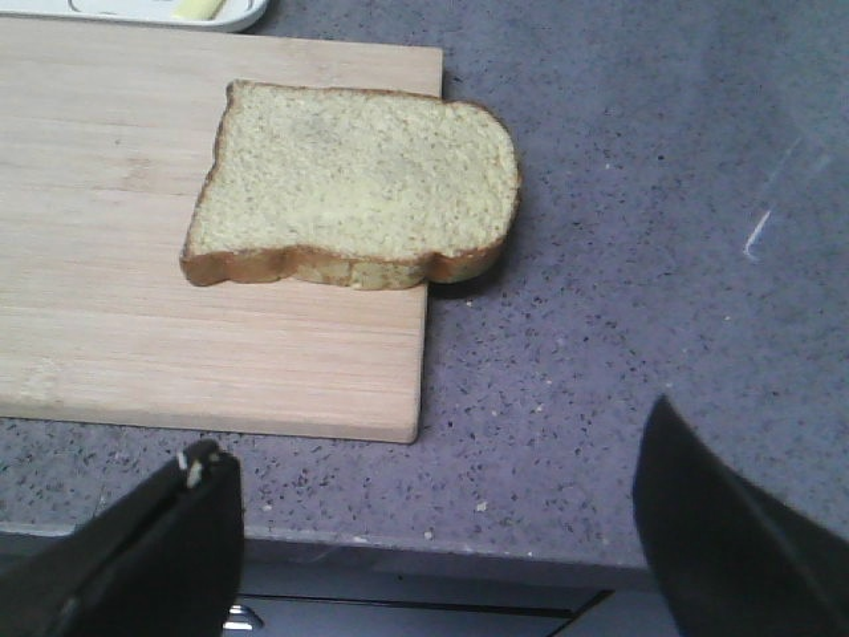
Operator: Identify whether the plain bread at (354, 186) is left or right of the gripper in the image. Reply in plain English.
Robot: To center on the plain bread at (354, 186), the arm must translate left.
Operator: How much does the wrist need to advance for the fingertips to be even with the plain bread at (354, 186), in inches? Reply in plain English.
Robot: The approach depth from the fingertips to the plain bread at (354, 186) is about 8 in.
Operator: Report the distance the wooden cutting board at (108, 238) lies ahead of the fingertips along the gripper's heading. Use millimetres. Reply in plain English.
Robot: The approach-axis offset between the TCP and the wooden cutting board at (108, 238) is 184 mm.
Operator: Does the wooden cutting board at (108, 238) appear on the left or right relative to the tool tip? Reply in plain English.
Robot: The lateral correction needed for the wooden cutting board at (108, 238) is to the left.
